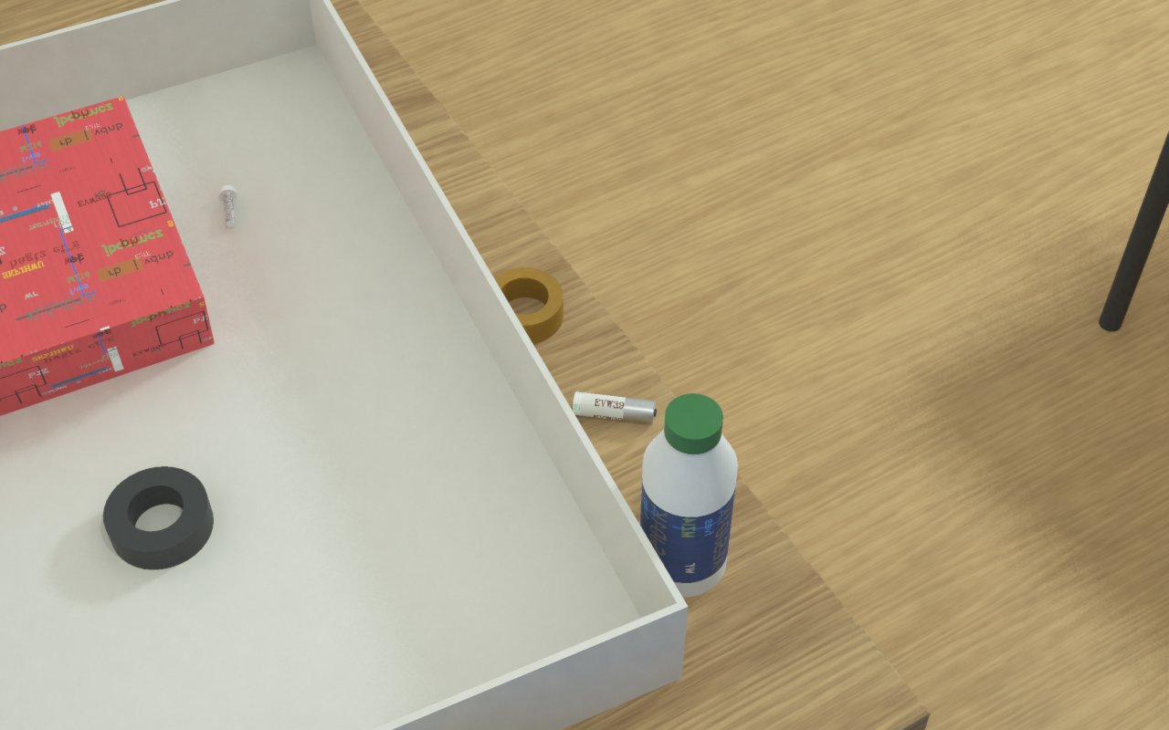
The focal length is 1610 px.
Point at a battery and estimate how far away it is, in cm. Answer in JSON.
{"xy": [614, 408], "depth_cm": 98.5}
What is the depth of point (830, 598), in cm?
91.3
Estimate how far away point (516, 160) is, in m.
2.22
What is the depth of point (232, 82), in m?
1.20
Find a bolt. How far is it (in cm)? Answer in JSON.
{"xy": [228, 198], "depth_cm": 110.5}
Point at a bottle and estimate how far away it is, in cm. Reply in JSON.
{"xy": [689, 494], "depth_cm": 83.9}
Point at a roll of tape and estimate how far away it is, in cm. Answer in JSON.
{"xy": [540, 291], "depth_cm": 105.1}
